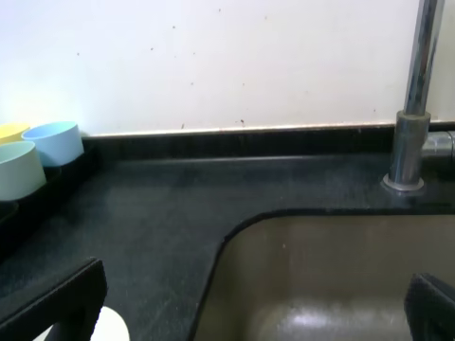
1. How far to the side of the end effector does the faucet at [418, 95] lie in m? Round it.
0.18 metres to the right, more or less.
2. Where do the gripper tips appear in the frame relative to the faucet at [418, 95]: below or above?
In the frame, the gripper tips are below the faucet at [418, 95].
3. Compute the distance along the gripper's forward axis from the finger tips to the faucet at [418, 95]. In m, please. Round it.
Close to 0.29 metres.
